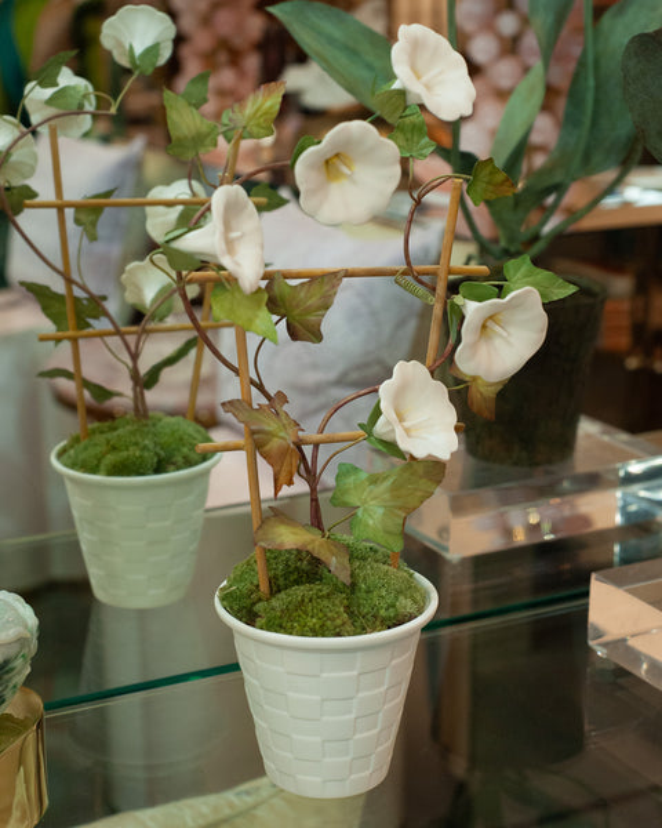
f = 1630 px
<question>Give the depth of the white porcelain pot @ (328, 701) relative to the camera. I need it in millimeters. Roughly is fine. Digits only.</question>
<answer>805</answer>
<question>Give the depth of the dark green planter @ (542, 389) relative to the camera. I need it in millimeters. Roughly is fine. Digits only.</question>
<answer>1188</answer>
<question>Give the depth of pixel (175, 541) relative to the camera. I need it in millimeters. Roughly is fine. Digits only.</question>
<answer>1053</answer>
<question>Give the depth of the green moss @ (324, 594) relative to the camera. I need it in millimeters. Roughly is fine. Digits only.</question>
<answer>817</answer>
